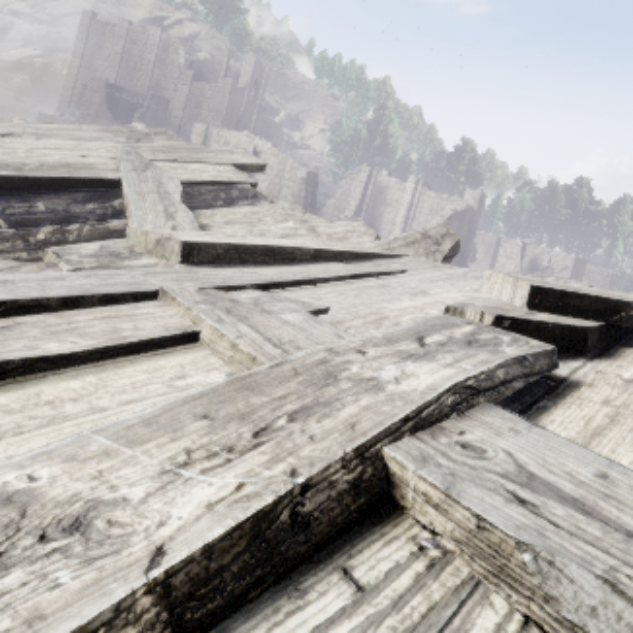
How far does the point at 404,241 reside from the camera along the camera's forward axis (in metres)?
6.51

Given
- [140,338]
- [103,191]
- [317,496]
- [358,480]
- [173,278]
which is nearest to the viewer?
[317,496]

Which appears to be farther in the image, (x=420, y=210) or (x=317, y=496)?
(x=420, y=210)

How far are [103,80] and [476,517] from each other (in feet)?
228

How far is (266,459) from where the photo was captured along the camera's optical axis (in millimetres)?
1403

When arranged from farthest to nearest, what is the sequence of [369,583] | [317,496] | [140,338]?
[140,338] > [317,496] > [369,583]

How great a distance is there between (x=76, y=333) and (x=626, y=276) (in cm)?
8122

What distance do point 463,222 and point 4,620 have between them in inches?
1782

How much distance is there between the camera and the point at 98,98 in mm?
63055

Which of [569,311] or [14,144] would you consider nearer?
[569,311]

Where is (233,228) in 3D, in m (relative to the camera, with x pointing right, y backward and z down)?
(-0.81, -6.30, -0.92)

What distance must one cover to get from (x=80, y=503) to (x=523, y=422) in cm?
117

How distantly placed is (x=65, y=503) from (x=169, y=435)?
30cm

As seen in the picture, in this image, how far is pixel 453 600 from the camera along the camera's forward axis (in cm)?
121

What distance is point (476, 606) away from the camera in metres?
1.20

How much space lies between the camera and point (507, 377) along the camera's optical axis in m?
2.16

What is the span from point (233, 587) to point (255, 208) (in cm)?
595

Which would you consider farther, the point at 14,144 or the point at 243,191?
the point at 243,191

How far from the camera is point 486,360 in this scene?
2.17 m

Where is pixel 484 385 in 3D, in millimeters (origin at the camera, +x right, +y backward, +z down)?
(540, -2002, 207)

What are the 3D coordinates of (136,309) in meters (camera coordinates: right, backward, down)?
(-0.79, -2.91, -0.06)

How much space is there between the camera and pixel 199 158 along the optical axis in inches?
306

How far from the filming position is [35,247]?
5025 mm
